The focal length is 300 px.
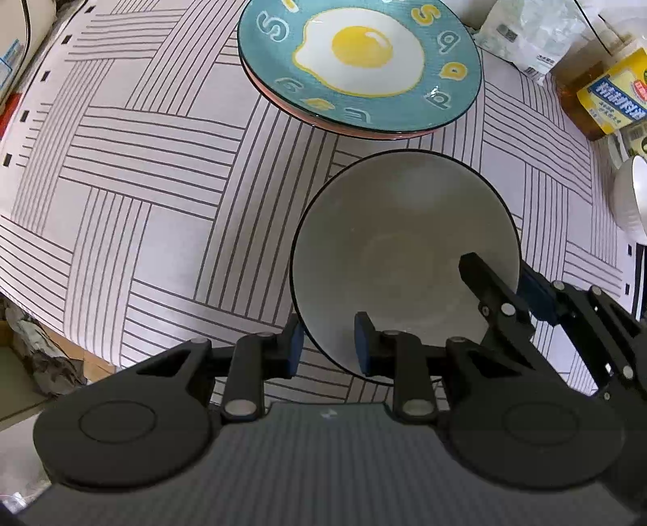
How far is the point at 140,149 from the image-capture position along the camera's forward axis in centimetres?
20.5

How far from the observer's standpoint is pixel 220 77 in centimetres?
21.7

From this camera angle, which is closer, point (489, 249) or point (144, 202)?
point (489, 249)

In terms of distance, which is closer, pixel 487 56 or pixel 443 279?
pixel 443 279

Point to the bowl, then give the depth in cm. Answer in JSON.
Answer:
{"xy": [404, 259], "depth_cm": 18.1}

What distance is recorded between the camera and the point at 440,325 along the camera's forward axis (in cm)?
16.3

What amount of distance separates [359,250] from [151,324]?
0.529 ft

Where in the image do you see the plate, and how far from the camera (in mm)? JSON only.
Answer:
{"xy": [359, 65], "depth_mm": 206}

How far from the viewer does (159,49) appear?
21.4 centimetres

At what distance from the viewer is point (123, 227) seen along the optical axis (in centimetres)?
19.8

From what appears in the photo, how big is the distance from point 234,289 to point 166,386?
14.4 cm

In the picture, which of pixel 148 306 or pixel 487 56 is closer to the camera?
pixel 148 306

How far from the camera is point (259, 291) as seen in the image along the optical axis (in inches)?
8.12

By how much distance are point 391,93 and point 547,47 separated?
0.20 metres

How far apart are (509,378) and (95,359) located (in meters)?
0.28

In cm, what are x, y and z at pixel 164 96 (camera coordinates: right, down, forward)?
(-14.1, -13.2, 21.0)

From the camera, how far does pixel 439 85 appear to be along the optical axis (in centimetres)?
20.9

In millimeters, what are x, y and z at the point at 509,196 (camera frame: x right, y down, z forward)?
(166, -49, 237)

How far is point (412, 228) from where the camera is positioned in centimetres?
17.7
